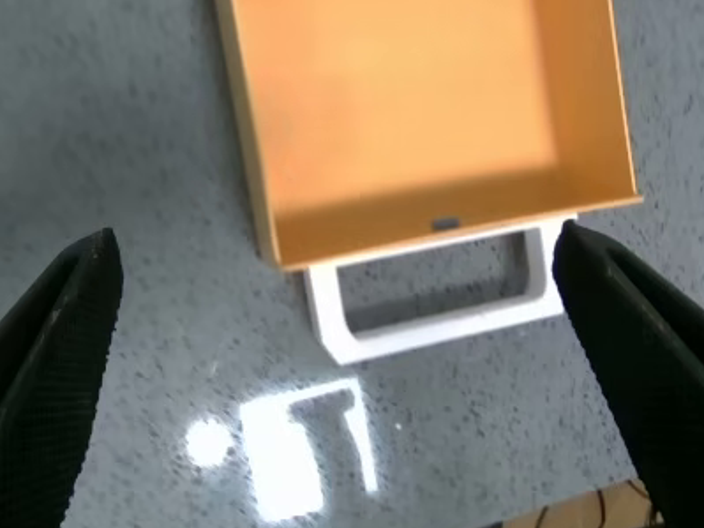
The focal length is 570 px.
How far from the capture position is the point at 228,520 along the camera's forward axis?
1.030 feet

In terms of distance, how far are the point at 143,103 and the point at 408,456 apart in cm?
25.3

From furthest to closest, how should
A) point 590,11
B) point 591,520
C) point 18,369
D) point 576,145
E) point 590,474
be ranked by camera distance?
point 591,520
point 590,474
point 576,145
point 590,11
point 18,369

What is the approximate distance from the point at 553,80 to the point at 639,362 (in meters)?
0.29

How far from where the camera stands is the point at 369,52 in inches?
13.11

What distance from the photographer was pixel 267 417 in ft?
1.05

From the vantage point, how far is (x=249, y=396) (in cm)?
31.6

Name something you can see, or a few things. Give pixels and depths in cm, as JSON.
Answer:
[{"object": "tray", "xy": [419, 98], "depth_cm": 34.2}]

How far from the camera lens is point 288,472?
1.061ft

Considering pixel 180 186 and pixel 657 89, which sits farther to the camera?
pixel 657 89

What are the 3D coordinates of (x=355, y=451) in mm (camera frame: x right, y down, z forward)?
(1, 110, 335)

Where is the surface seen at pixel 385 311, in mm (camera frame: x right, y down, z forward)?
(19, 28, 338)

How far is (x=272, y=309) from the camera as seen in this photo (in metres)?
0.32

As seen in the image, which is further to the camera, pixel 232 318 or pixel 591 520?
pixel 591 520

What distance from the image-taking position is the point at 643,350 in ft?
0.34

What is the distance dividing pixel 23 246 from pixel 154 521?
16.5 centimetres

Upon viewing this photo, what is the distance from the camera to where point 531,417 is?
36.6cm

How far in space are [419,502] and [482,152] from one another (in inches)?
8.42
